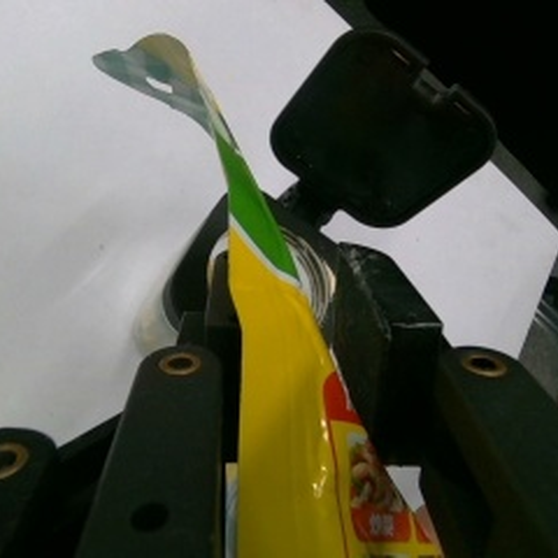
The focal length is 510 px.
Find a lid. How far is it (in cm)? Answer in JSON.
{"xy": [384, 129], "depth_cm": 19.7}
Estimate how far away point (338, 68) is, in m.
0.187
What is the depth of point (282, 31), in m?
0.381
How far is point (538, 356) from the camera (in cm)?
136.1
